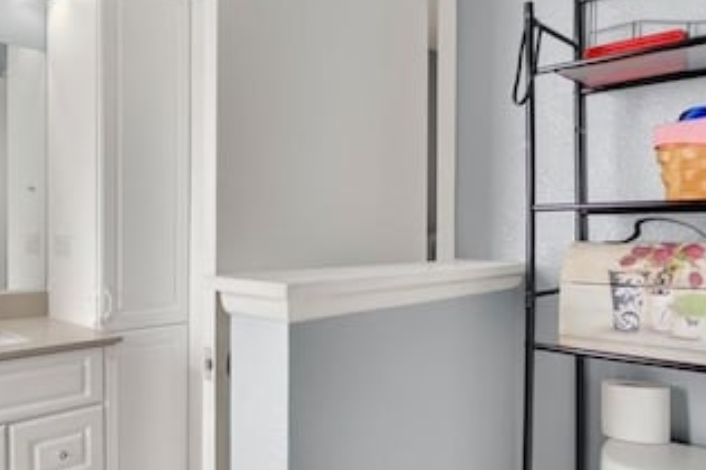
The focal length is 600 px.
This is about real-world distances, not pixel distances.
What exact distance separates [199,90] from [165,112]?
0.59 feet

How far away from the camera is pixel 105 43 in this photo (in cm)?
199

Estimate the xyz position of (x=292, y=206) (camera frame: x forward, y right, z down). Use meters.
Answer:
(1.09, -0.12, -0.05)

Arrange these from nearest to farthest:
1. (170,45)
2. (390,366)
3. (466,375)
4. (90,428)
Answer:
(390,366) → (466,375) → (90,428) → (170,45)

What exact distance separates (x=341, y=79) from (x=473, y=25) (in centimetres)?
45

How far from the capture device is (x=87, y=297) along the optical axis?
6.69ft

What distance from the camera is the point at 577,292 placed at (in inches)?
44.4

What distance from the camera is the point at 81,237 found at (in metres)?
2.06

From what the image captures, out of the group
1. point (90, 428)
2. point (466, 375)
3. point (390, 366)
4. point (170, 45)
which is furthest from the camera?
point (170, 45)

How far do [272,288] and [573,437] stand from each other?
0.86m

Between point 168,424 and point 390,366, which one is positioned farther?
point 168,424

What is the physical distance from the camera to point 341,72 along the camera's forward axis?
1.21m

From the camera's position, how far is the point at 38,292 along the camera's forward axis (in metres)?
2.19

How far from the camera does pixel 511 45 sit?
1.45 metres

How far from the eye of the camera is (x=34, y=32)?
219 centimetres

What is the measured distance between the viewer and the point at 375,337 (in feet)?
3.27

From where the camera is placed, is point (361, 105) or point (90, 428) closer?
point (361, 105)

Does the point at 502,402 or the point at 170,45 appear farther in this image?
the point at 170,45

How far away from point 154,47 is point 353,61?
4.07 feet

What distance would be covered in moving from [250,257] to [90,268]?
4.25 feet

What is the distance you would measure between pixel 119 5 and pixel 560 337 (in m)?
1.80

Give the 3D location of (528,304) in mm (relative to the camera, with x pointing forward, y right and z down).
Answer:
(1165, 301, 125)

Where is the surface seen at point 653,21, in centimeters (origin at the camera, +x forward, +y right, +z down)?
(129, 56, -41)
